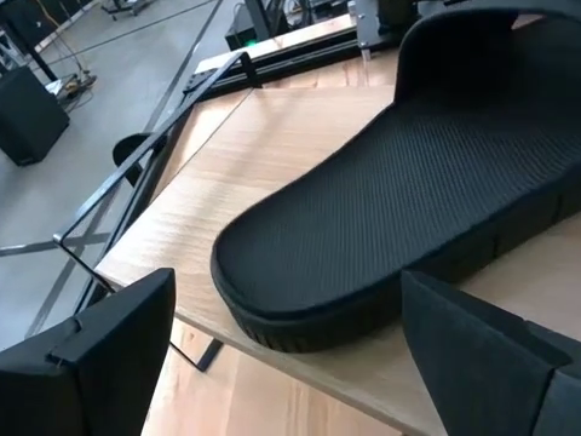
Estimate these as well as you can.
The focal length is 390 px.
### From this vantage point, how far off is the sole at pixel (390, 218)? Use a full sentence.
The sole at pixel (390, 218) is at a depth of 16 centimeters.

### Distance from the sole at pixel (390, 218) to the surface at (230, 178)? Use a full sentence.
Going straight from the surface at (230, 178) to the sole at pixel (390, 218) covers 13 centimeters.

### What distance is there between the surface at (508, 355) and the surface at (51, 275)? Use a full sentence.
In the real scene, the surface at (508, 355) and the surface at (51, 275) are separated by 244 centimeters, point to point.

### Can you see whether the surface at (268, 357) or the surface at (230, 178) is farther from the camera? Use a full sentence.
Comparing the surface at (268, 357) with the surface at (230, 178), the object at greater depth is the surface at (230, 178).

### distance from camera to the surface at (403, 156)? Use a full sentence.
Looking through the camera, the surface at (403, 156) is about 19 centimeters away.

